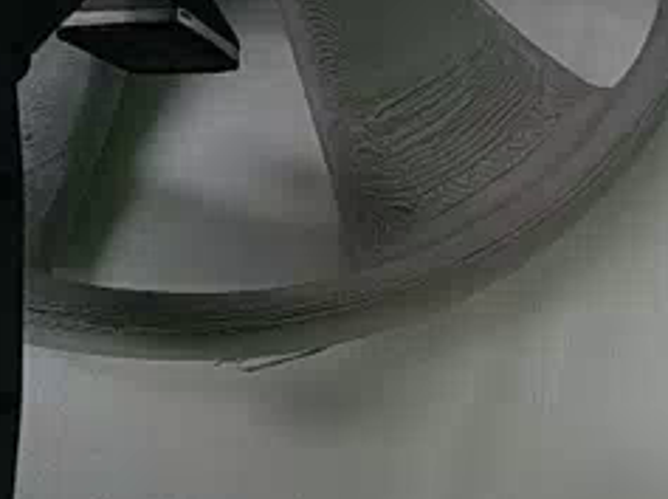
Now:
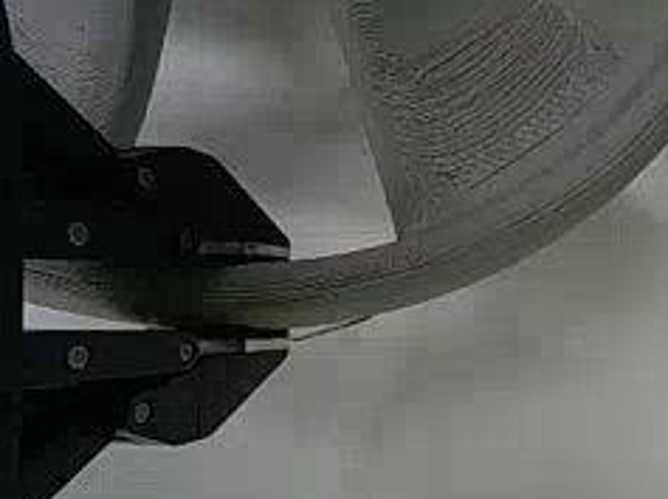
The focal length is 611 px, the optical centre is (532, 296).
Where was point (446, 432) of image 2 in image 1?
out of view
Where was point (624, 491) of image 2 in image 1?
out of view
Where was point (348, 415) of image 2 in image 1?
out of view
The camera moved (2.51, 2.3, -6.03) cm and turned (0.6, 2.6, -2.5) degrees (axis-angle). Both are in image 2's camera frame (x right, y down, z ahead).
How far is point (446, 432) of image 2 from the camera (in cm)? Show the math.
Match in image 1: out of view, so can't triangulate
Depth by eye ≈ 25.3 cm
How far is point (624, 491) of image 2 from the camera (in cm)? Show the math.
Match in image 1: out of view, so can't triangulate
Depth by eye ≈ 27.2 cm
